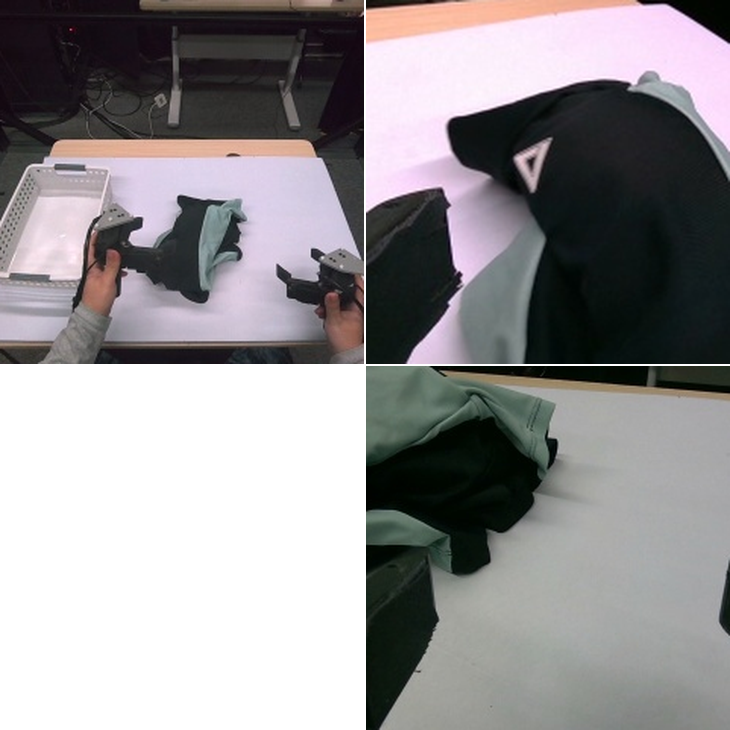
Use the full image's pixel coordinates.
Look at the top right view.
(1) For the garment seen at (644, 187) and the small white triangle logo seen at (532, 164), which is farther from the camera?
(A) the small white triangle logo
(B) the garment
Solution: (A)
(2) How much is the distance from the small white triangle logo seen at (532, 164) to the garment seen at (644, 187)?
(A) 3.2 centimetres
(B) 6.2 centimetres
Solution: (B)
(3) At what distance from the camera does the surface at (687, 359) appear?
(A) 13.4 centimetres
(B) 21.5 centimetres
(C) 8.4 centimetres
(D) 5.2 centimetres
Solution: (A)
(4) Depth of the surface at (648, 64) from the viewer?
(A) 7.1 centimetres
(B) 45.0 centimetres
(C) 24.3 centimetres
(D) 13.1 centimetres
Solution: (B)
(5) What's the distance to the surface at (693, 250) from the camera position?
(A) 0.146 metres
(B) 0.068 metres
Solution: (A)
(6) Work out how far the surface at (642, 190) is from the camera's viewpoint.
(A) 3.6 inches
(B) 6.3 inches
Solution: (B)
